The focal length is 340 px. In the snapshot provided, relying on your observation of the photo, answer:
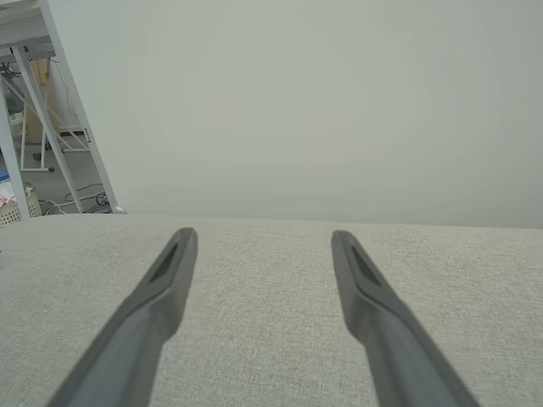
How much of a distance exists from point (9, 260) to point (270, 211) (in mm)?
475

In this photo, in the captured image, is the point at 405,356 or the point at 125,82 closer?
the point at 405,356

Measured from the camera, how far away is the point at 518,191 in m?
0.582

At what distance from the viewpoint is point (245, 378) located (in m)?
0.238

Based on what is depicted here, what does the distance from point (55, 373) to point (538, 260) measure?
451 mm

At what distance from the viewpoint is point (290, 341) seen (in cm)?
26.3

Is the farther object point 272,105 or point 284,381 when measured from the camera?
point 272,105

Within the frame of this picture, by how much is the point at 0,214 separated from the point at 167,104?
1.100 m

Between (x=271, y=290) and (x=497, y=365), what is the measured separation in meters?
0.179

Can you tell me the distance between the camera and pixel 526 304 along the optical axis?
28.0 cm

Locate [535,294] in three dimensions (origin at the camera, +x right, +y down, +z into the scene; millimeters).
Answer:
(224, 77, 290)

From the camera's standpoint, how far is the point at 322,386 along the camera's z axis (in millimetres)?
228

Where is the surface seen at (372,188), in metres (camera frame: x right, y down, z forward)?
(0.192, -0.028, 0.651)

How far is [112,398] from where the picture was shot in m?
0.057

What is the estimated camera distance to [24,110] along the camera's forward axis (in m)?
2.177

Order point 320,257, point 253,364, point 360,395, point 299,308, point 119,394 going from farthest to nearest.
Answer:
point 320,257 → point 299,308 → point 253,364 → point 360,395 → point 119,394

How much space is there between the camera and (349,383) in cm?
22.8

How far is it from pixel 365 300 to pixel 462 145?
23.14 inches

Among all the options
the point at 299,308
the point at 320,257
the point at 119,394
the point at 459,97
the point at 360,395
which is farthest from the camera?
the point at 459,97

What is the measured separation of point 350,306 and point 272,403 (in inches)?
6.79

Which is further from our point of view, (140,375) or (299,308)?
(299,308)

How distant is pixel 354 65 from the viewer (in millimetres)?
563

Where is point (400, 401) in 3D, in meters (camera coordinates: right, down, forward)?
(0.024, 0.036, 0.062)
